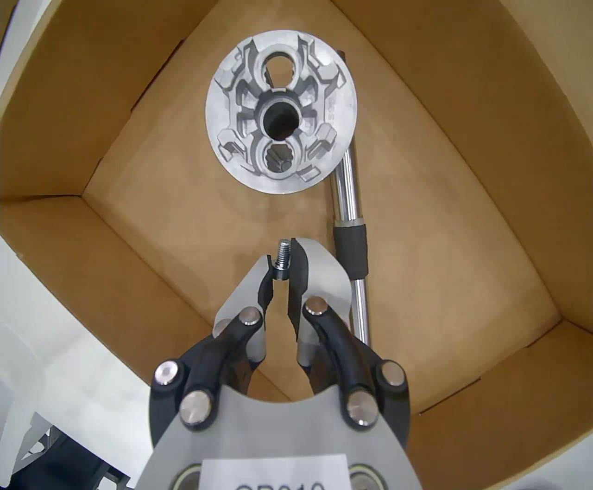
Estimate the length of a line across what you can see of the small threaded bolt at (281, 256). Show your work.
Real span ≈ 2.2 cm
Opposite edges: (280, 280), (283, 239)
Apparent span = √((283 - 280)² + (280 - 239)²) = 41 px
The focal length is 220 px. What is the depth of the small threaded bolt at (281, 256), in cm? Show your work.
Depth = focal length · real span / apparent span = 220 · 2.2 / 41 = 11.8 cm
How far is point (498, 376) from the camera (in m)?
0.149
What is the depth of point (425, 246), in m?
0.141
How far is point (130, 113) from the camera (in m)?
0.138
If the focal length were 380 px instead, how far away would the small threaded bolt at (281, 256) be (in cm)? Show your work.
Depth = focal length · real span / apparent span = 380 · 2.2 / 41 = 20.4 cm
